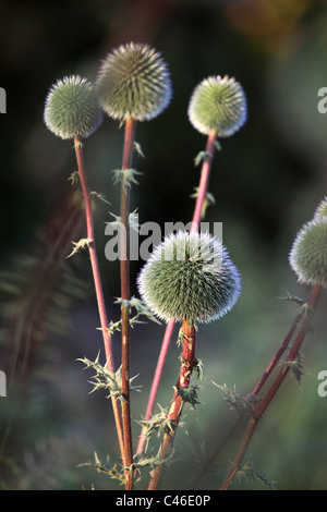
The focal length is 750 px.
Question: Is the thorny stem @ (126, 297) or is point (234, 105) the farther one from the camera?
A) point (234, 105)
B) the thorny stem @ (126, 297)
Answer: A

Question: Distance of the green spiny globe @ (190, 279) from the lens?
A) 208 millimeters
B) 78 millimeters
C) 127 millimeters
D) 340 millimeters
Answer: D

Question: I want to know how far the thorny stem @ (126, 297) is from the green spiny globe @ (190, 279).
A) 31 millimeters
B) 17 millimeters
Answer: A

